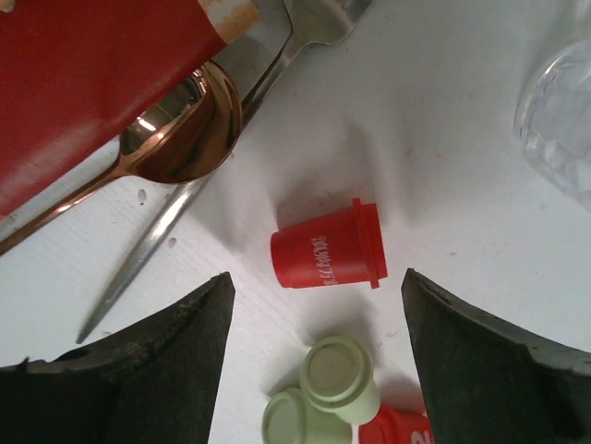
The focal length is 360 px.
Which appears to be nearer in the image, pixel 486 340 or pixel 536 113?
pixel 486 340

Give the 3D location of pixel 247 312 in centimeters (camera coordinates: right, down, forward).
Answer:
(-2.4, 4.3, 17.6)

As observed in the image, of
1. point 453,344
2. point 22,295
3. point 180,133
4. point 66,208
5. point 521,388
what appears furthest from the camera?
point 22,295

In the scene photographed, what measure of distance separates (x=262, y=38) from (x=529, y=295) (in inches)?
7.09

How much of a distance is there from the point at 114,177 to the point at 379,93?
4.13 inches

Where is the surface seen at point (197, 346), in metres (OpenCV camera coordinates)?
(-0.029, 0.036, 0.105)

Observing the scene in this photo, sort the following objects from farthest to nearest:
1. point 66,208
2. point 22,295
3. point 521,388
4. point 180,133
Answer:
point 22,295 → point 66,208 → point 180,133 → point 521,388

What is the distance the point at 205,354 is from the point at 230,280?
44 millimetres

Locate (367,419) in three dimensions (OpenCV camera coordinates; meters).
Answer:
(0.036, 0.100, 0.183)

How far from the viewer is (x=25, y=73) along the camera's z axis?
0.10 m

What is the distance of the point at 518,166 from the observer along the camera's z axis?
15.5 cm

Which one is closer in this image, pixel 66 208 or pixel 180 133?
pixel 180 133

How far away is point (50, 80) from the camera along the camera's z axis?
0.10 metres

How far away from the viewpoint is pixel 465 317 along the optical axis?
88 mm

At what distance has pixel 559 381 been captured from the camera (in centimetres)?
5.5

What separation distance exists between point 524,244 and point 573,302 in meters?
0.06

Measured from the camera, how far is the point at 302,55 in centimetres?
12.8

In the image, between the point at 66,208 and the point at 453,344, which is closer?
the point at 453,344

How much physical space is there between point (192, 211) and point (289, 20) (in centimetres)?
8.1

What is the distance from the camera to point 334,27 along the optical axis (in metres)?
0.12

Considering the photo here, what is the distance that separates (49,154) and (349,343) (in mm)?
144

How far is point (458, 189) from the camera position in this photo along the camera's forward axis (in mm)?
157

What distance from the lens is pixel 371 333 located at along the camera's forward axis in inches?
7.48
